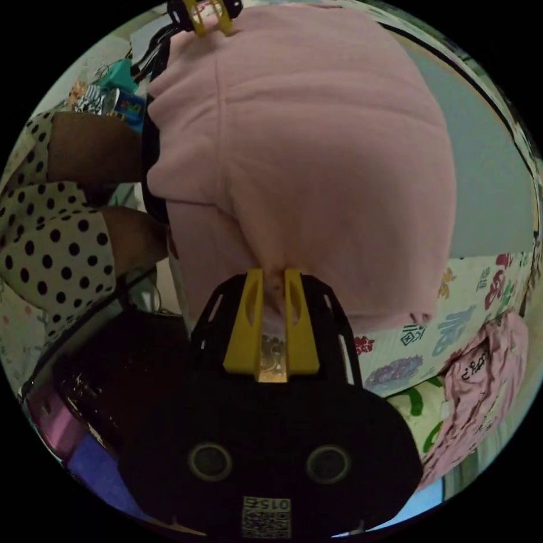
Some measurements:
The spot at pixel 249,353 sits 6.4 cm from the camera.
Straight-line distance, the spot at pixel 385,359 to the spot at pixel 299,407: 29.5 cm.
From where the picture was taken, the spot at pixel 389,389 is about 26.7 cm away.
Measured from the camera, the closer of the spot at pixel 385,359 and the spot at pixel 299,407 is the spot at pixel 299,407.
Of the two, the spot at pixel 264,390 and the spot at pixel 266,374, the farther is the spot at pixel 266,374.
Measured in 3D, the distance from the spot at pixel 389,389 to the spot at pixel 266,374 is 30.9 cm.
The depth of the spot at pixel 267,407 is 4.2 cm.
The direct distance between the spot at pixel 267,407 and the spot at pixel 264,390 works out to 0.6 cm.
